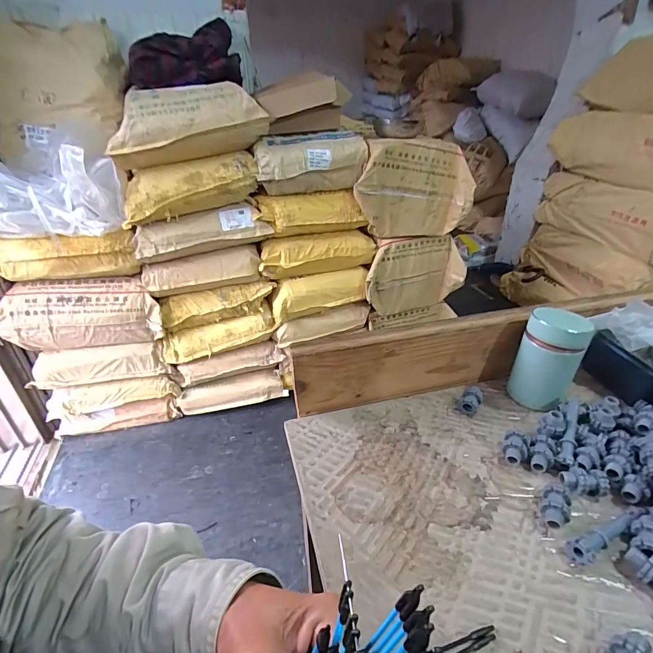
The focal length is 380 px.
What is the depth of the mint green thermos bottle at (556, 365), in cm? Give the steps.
Edge pixels: (567, 310), (528, 408)
True size ~ 12.9 cm
Apparent size = sqrt((567 - 528)**2 + (408 - 310)**2) = 105 px
Depth = focal length * true size / apparent size = 380 * 12.9 / 105 = 46.7 cm
